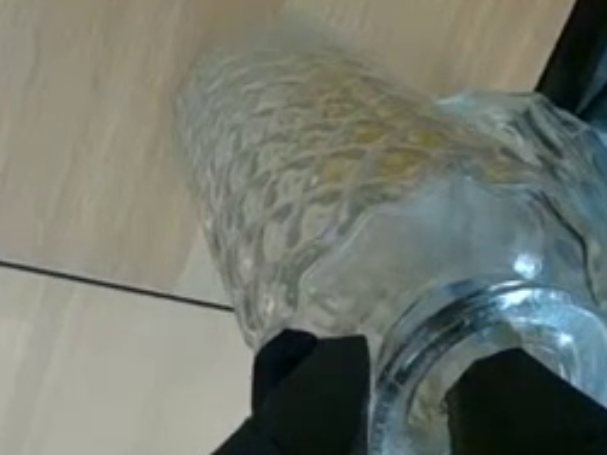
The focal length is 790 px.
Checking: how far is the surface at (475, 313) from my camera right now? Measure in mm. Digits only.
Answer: 99
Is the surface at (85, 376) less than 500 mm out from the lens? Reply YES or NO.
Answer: YES.
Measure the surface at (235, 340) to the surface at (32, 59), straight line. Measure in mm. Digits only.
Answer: 141
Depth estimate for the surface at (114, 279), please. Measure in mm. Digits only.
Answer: 218
